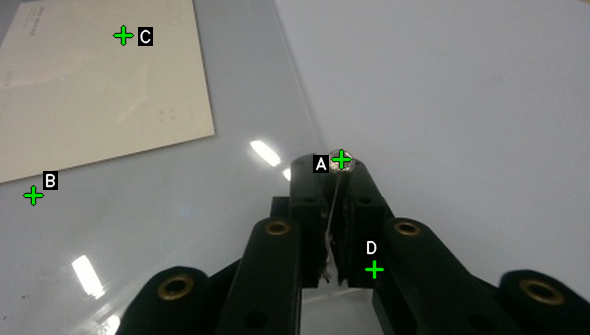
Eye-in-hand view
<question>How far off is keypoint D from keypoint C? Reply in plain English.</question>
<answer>About 9.3 in, straight-line.</answer>
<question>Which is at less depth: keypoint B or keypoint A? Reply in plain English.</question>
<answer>Keypoint A, I think.</answer>
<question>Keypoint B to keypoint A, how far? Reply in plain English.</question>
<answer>Looks like 5.8 in.</answer>
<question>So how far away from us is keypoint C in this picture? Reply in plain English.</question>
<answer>I'd estimate 8.6 in.</answer>
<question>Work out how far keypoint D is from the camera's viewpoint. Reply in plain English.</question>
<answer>It's about 3.1 in away.</answer>
